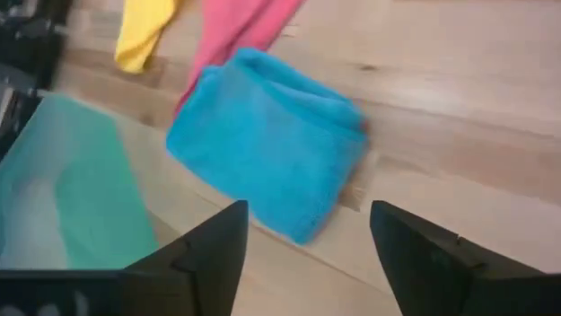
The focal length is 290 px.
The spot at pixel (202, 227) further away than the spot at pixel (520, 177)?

No.

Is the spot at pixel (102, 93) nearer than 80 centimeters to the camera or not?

Yes.

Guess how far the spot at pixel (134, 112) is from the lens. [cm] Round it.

The spot at pixel (134, 112) sits about 36 centimeters away.

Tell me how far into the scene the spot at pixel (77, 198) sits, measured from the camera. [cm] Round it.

Somewhere near 40 centimeters.

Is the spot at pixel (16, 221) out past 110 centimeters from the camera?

No.

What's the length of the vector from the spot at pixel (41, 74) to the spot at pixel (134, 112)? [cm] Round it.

Just about 24 centimeters.

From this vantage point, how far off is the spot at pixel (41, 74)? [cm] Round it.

Close to 46 centimeters.

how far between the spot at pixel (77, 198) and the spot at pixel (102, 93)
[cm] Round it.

Straight line: 15 centimeters.

